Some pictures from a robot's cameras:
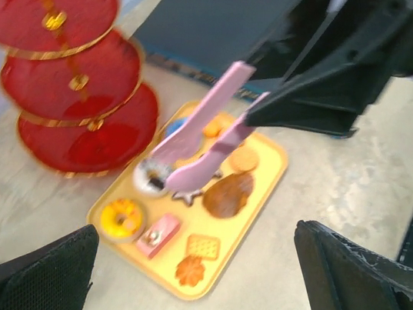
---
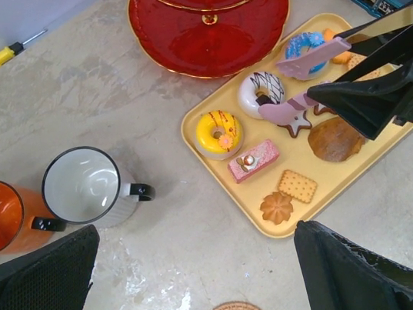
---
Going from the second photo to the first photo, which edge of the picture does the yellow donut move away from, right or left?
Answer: right
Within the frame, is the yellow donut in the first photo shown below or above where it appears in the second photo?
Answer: below
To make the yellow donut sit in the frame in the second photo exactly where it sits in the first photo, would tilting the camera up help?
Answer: yes
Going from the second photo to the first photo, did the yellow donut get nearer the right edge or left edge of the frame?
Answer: left edge
